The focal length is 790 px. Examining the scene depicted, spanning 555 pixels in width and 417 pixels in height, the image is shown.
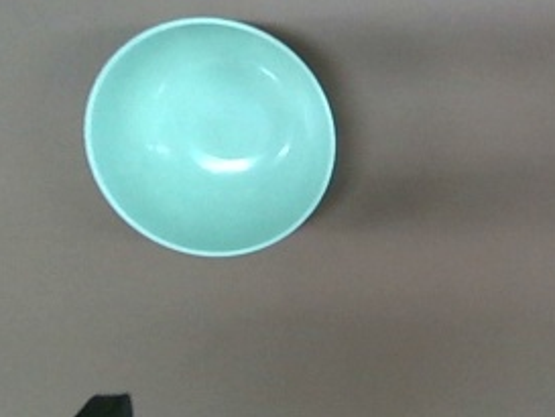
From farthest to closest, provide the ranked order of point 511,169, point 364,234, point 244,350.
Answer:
point 244,350 > point 364,234 > point 511,169

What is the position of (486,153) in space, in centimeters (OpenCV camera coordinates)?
(12.8, -3.3, 47.2)

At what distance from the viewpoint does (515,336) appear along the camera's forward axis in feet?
1.682

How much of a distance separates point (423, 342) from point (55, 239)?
0.245 metres

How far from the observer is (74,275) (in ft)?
1.781

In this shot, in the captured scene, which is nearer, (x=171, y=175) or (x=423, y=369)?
(x=171, y=175)

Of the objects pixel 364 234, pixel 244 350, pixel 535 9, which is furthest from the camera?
pixel 244 350

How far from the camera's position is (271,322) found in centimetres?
53.5

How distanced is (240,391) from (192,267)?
9.4 cm

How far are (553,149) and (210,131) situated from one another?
209 mm

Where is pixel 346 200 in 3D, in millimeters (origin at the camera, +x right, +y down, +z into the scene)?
(44, -5, 498)

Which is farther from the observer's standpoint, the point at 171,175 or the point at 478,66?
the point at 171,175

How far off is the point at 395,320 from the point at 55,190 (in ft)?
0.754

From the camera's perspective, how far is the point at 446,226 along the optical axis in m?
0.493

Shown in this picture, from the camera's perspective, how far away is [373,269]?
511mm

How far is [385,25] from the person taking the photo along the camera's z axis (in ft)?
1.489

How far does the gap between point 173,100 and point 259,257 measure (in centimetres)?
11.6

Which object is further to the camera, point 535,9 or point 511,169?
point 511,169

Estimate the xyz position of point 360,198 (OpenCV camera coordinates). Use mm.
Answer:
(53, -6, 496)

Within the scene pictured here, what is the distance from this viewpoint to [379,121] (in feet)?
1.561

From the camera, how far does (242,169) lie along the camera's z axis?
1.607ft

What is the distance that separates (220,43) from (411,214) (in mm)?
158

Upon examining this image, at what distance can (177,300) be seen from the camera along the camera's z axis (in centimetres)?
53.9
